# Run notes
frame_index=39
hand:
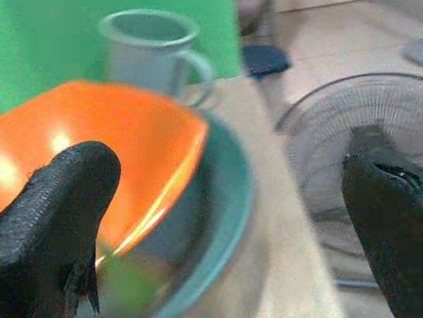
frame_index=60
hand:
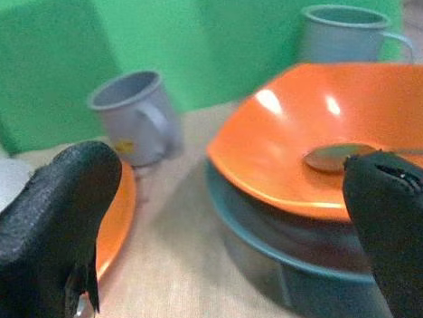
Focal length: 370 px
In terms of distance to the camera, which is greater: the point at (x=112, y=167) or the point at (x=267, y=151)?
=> point at (x=267, y=151)
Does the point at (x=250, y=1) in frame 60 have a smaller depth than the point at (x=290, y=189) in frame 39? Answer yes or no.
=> No.
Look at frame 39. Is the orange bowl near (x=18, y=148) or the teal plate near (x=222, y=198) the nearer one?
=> teal plate
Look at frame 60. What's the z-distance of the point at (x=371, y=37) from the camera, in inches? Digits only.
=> 14.0
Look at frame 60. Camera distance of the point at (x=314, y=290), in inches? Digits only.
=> 9.1
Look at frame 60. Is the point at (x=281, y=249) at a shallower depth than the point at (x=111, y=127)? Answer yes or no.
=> Yes.
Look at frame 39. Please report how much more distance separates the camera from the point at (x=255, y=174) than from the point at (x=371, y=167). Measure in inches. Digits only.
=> 7.5
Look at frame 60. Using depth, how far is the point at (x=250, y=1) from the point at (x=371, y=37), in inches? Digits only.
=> 5.3
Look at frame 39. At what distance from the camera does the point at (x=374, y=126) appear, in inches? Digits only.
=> 31.1
